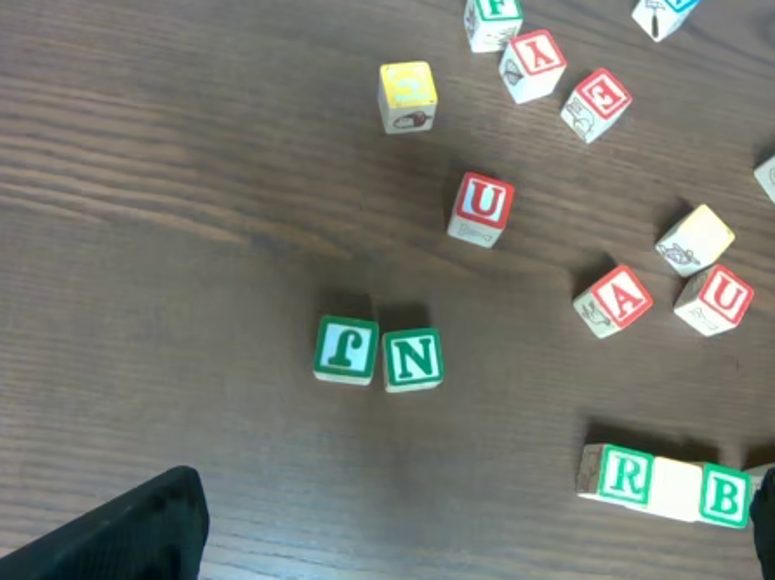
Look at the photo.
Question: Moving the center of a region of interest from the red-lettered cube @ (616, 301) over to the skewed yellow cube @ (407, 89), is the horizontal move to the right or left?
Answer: left

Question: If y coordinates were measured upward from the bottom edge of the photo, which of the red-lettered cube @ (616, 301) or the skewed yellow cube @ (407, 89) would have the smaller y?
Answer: the red-lettered cube

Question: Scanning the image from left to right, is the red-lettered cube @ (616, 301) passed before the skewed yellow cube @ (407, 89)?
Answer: no

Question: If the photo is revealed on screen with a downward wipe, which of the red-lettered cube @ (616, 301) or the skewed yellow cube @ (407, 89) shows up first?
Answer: the skewed yellow cube

